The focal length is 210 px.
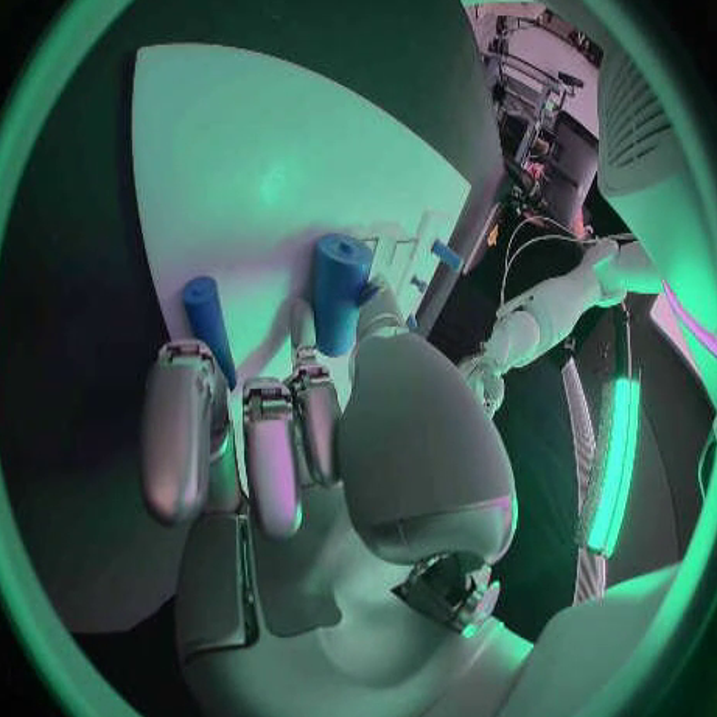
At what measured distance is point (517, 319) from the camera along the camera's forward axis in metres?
0.35

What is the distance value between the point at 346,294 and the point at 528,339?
1.331ft

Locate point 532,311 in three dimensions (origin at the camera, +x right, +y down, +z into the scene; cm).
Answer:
(36.5, -7.7, 34.6)

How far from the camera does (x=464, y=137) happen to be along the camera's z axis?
6.67 inches

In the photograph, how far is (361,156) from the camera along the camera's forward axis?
0.311ft

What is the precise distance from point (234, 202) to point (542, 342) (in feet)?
1.65

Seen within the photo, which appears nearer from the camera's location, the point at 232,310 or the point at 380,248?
the point at 232,310

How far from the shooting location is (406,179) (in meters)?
0.14

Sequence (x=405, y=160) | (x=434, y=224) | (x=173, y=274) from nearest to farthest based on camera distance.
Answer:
(x=173, y=274), (x=405, y=160), (x=434, y=224)

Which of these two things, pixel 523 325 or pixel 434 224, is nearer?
pixel 434 224

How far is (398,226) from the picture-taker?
166mm

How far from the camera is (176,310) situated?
0.213 ft

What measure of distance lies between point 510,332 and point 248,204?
0.44 m

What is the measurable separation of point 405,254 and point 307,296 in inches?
3.62

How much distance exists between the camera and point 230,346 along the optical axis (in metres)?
0.10

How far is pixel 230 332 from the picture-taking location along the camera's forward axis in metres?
0.09

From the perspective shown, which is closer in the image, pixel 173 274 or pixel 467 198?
pixel 173 274

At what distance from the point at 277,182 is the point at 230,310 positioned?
5.1 cm

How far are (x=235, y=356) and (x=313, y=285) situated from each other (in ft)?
0.19

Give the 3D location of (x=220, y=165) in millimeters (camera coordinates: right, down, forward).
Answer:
(-48, -54, 51)

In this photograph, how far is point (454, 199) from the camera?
0.783 ft

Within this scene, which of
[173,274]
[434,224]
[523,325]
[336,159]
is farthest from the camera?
[523,325]

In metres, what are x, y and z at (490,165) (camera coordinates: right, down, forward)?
(0.267, -0.309, 0.303)
